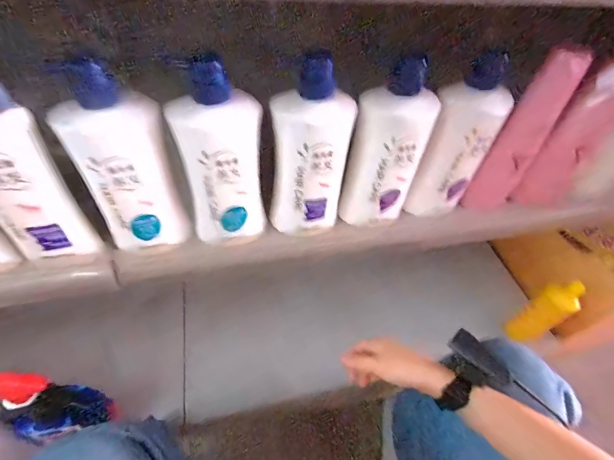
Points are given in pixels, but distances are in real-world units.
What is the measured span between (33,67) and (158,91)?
0.091 metres

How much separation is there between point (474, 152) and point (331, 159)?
18.5 cm

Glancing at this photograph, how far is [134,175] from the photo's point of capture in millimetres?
325

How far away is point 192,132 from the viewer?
1.026ft

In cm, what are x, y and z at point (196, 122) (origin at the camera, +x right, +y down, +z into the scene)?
(-10.4, -10.1, 31.5)

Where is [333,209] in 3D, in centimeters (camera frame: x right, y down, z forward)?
(3.3, -2.6, 42.7)

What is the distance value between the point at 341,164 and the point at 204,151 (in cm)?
14.9

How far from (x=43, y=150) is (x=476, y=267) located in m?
1.110

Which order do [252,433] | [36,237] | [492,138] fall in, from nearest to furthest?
1. [36,237]
2. [492,138]
3. [252,433]

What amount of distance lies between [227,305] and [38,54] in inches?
25.18

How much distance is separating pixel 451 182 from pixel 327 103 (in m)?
0.216

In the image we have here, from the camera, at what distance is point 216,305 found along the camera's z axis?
0.802 m

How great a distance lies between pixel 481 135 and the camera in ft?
1.266

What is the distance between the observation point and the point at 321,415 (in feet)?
2.640

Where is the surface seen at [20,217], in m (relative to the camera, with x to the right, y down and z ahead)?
(-0.284, -0.013, 0.331)

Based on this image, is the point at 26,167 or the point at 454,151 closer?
the point at 26,167

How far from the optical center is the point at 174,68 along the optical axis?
30.7cm

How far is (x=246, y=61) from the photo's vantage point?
1.040 feet

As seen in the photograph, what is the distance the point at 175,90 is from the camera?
0.316 metres

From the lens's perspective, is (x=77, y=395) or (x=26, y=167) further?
(x=77, y=395)

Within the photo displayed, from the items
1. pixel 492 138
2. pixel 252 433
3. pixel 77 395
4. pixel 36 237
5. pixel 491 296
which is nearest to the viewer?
pixel 36 237

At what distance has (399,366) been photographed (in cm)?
43.1
